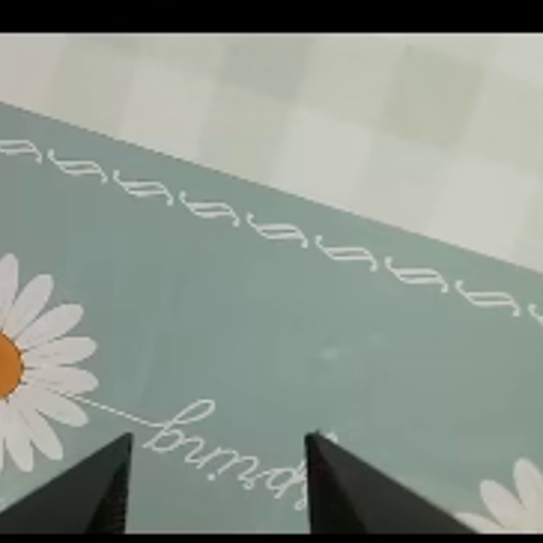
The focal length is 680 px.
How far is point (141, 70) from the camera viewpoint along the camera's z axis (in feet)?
1.100

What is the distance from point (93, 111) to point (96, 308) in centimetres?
9.9

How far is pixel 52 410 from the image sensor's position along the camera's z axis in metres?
0.355

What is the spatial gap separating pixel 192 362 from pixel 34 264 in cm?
9.7

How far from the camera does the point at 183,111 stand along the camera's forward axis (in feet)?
1.104

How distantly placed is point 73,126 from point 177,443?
0.170 metres

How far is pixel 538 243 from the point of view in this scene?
333mm

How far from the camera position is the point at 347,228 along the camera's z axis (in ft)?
1.107

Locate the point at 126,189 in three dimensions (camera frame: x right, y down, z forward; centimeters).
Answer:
(-7.3, -4.1, 34.2)

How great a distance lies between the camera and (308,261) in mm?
340

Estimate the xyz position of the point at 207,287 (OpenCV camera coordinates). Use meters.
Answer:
(-0.032, 0.008, 0.344)

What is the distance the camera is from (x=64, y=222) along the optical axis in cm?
34.6

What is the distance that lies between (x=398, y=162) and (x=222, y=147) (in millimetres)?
84

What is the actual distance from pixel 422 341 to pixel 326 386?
0.169ft

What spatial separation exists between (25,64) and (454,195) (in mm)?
218

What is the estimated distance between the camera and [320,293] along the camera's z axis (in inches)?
13.43

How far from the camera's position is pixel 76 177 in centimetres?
34.3

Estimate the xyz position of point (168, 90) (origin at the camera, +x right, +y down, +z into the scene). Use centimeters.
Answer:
(-5.0, -8.7, 33.6)
